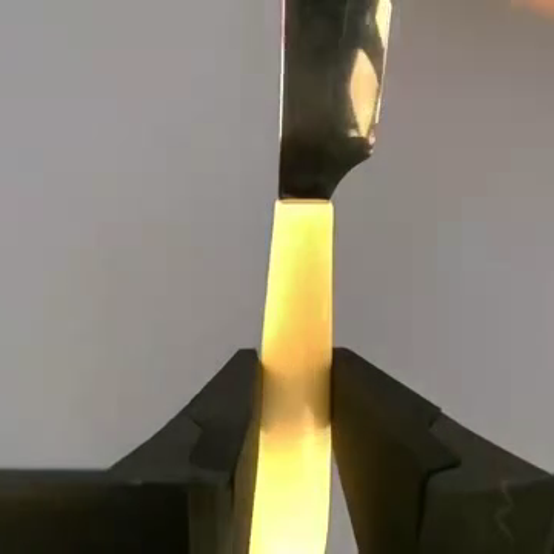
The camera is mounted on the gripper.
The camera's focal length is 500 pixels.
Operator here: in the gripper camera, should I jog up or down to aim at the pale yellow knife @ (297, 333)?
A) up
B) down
A) up
